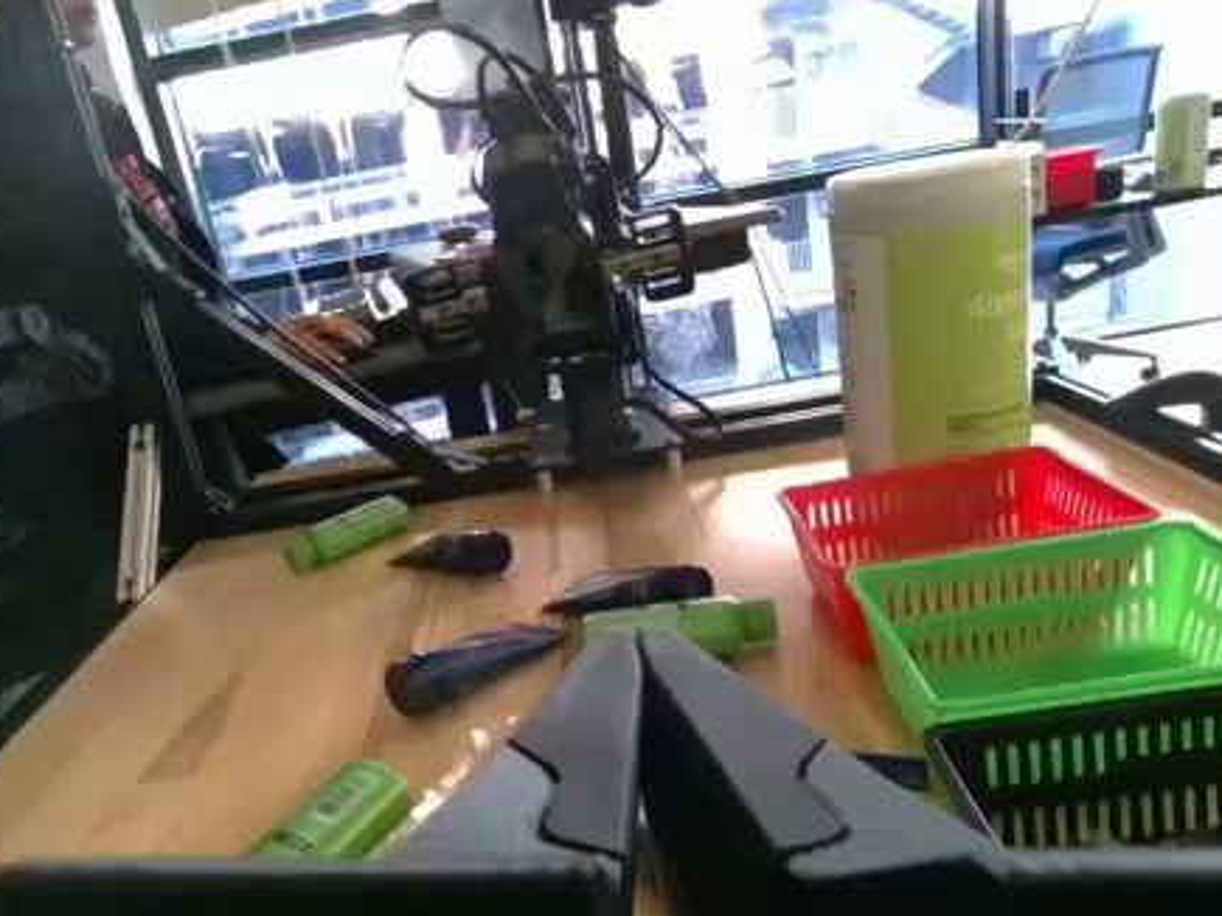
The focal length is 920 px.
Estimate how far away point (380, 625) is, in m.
0.561
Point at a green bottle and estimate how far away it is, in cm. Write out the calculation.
Pixel: (332, 540)
Endpoints: (288, 558), (410, 506)
Span in pixels = √((410 - 288)² + (558 - 506)²) = 133 px
Real span ≈ 9.9 cm
Depth = focal length · real span / span in pixels = 920 · 9.9 / 133 = 68.5 cm
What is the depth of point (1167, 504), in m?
0.533
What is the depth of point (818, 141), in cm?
344.0
